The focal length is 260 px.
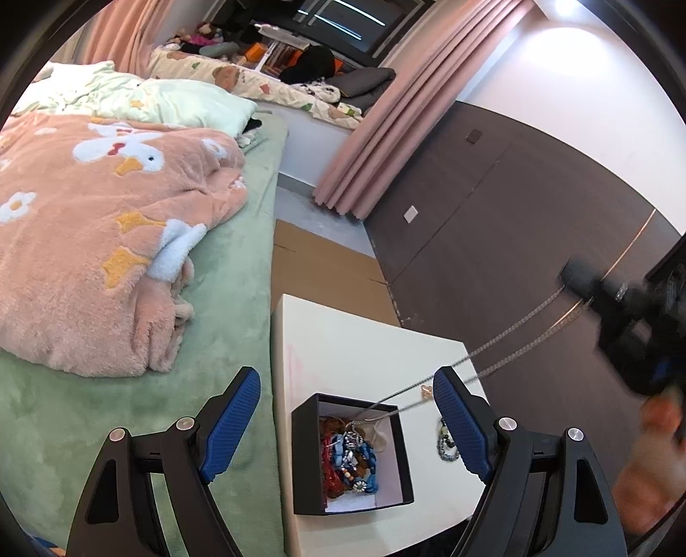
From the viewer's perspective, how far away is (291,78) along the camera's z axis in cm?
127.3

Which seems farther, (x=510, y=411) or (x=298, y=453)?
(x=510, y=411)

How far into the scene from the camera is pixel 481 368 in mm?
870

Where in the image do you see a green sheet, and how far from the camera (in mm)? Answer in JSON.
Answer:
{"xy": [232, 300], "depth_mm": 327}

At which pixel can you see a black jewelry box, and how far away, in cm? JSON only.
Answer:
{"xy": [307, 463], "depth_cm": 20.0}

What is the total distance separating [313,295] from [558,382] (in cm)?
100.4

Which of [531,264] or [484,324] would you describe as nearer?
[531,264]

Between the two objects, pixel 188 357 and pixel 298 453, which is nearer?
pixel 298 453

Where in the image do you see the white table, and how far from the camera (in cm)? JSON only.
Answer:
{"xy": [343, 339], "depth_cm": 39.0}

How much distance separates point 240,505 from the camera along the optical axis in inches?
6.71

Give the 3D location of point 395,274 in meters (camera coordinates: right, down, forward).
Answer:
(0.287, -0.129, 1.471)

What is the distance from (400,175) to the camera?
1.679 meters

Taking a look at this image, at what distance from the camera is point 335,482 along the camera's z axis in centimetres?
21.0

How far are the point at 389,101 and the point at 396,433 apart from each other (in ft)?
5.252

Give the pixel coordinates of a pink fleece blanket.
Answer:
(99, 240)

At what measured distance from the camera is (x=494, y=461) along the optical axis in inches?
2.29

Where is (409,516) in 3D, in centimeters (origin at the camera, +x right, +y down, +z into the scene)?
(7.9, 26.9, 23.4)

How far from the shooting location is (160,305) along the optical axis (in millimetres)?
216

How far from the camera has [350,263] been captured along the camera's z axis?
1.476 meters

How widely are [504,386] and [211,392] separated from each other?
897mm

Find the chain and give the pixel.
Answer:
(505, 333)

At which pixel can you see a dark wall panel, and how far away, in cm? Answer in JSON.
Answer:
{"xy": [515, 206], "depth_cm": 88.7}

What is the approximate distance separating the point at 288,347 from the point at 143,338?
0.180 m
